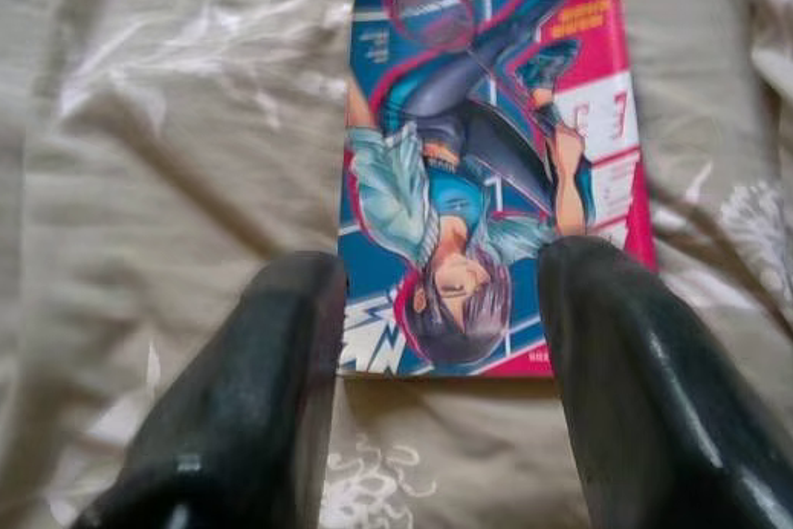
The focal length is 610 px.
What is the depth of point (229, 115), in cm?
32.2
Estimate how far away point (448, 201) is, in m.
0.299
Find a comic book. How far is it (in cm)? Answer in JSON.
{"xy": [494, 149], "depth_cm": 31.1}
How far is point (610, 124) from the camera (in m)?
0.313
